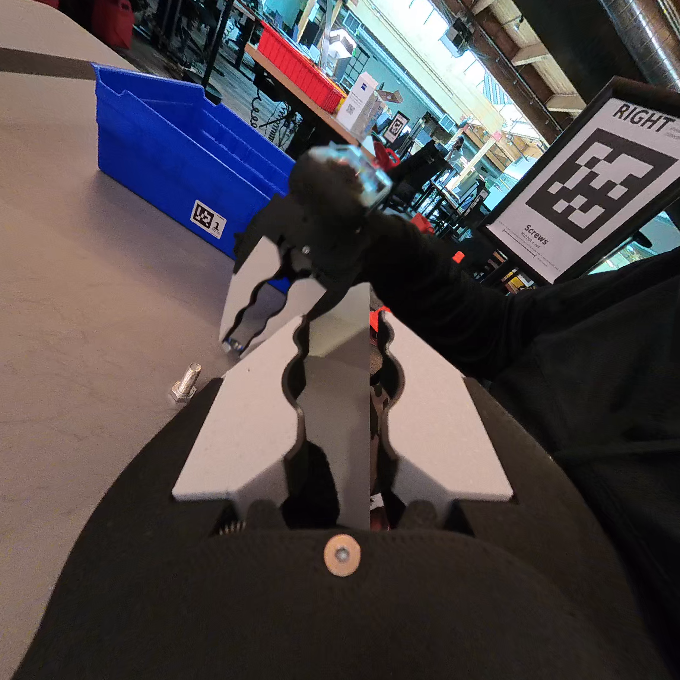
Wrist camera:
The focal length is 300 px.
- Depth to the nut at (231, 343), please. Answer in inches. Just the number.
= 10.8
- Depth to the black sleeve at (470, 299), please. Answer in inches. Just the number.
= 14.7
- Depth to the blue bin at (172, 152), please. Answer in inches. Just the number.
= 13.2
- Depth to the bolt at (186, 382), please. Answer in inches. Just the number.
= 9.3
